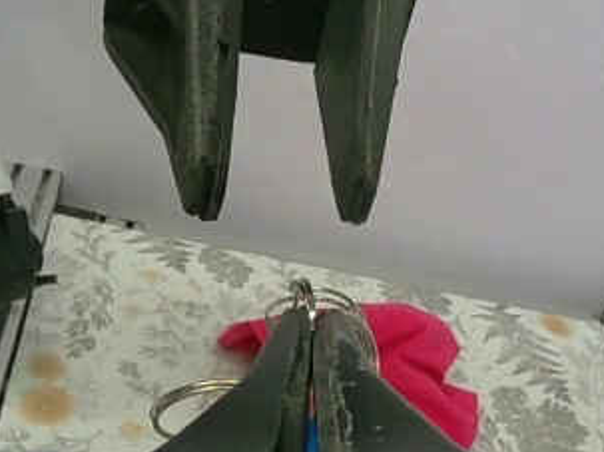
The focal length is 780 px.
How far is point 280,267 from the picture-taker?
2.724ft

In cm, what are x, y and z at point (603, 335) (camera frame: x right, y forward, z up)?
(36.4, 93.3, -13.3)

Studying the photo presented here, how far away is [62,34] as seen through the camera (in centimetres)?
76.2

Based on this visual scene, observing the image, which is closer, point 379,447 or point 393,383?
point 379,447

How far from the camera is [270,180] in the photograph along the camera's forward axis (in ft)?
2.848

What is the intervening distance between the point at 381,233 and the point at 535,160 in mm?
197

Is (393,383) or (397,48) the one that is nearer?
(397,48)

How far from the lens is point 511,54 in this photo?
817 millimetres

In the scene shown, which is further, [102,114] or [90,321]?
[102,114]

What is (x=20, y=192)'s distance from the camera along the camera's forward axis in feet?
2.606

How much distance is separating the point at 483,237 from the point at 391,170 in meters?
0.158

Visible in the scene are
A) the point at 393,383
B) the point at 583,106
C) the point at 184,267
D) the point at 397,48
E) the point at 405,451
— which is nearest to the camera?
the point at 405,451

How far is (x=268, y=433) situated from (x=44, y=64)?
29.82 inches

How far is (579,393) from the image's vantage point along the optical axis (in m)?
0.818

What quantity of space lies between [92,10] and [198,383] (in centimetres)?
37.0

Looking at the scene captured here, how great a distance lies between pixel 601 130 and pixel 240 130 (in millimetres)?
408

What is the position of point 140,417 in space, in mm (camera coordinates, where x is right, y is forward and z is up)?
(-124, 604, -148)

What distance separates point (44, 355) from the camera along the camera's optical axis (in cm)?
62.6

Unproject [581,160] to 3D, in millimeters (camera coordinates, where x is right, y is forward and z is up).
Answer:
(324, 899, 76)

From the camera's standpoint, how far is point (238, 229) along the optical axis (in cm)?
89.6

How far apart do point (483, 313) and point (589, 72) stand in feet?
0.955

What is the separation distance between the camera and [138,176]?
0.852 meters

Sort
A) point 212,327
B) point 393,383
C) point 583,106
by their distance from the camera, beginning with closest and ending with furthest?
point 393,383 → point 212,327 → point 583,106
